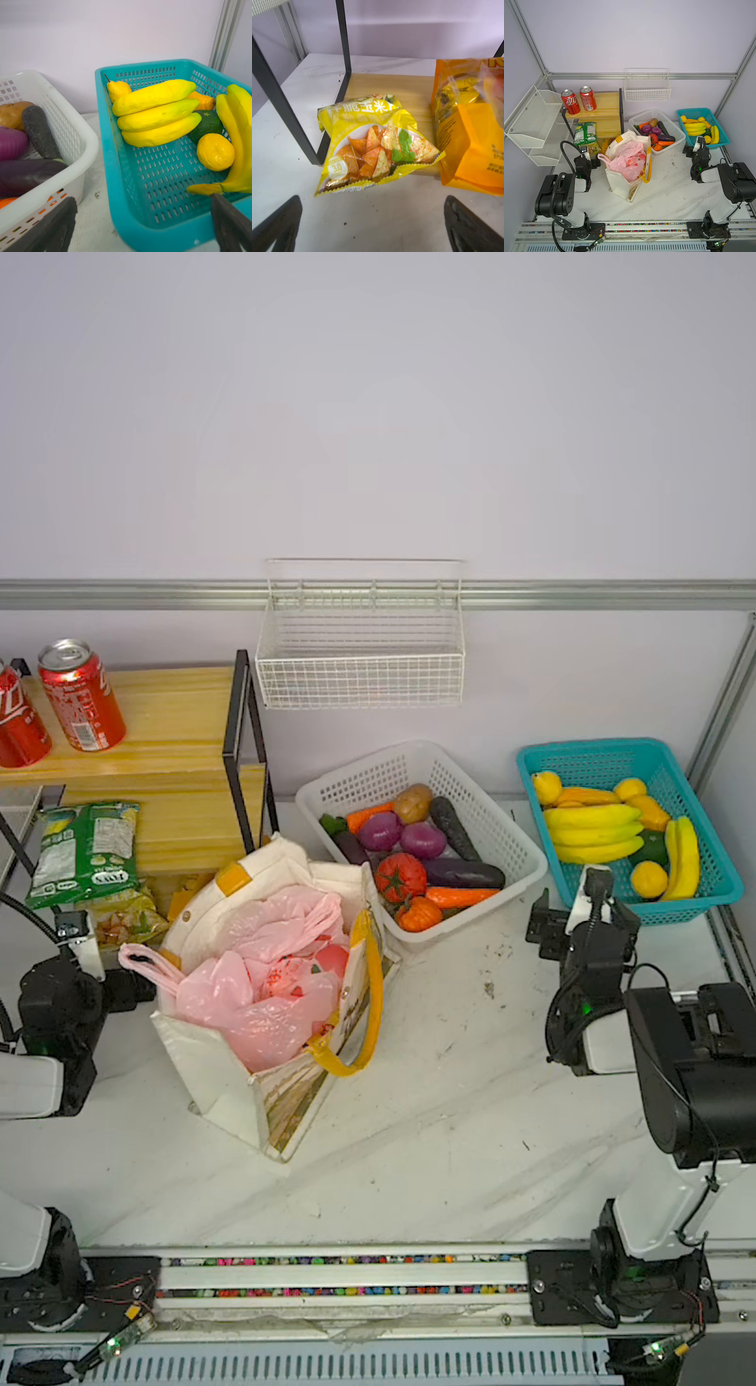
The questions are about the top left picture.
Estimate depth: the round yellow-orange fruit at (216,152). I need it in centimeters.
Roughly 20.4 centimeters from the viewpoint.
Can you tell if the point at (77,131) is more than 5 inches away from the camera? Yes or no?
Yes.
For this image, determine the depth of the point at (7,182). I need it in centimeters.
19.6 centimeters.
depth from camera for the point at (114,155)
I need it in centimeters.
Roughly 14.0 centimeters from the viewpoint.
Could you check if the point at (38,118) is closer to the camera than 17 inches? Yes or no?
Yes.
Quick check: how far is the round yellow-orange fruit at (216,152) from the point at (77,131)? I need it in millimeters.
Roughly 201 millimeters.
